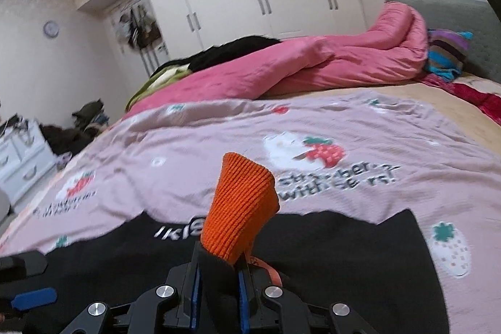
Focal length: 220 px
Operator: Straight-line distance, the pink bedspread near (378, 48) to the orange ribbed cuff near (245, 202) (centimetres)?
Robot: 123.3 cm
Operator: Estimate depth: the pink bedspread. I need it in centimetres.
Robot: 71.0 cm
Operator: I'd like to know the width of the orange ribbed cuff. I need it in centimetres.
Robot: 2.9 cm
